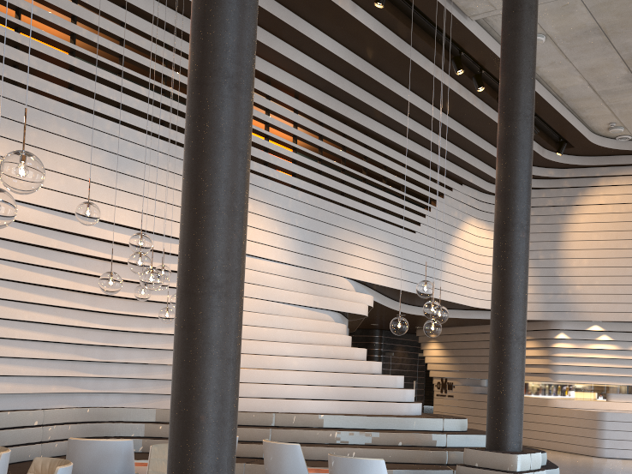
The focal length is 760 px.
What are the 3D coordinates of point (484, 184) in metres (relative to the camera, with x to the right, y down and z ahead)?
(3.36, -1.03, 15.22)

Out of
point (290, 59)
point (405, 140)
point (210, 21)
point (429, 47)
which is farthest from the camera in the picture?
point (405, 140)

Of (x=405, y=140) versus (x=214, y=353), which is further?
(x=405, y=140)

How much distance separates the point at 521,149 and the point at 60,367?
212 inches

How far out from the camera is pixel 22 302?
7.54 metres

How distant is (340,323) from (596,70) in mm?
5430

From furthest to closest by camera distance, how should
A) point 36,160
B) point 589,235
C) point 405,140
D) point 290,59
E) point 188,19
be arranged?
point 589,235 → point 405,140 → point 290,59 → point 188,19 → point 36,160

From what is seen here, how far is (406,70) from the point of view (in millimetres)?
11154

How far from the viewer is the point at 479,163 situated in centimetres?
1454

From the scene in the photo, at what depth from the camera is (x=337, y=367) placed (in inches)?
391

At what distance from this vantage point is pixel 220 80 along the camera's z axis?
14.2 feet

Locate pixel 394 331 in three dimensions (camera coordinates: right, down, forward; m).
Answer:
(0.70, 0.84, 6.68)

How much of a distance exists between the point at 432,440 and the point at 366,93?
5.19 meters

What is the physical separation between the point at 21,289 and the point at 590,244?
11361 mm

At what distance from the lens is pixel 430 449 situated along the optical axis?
889cm

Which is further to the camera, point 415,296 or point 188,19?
point 415,296

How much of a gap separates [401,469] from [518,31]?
16.0ft

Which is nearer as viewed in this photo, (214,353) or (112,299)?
(214,353)

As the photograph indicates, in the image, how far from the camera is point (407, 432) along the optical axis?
30.1 feet

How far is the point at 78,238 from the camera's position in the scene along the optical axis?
25.6 feet

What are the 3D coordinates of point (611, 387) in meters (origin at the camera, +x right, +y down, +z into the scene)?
(6.32, 3.17, 15.65)

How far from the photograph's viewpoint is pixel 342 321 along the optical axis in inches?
456

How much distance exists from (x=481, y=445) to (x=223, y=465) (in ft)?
20.0
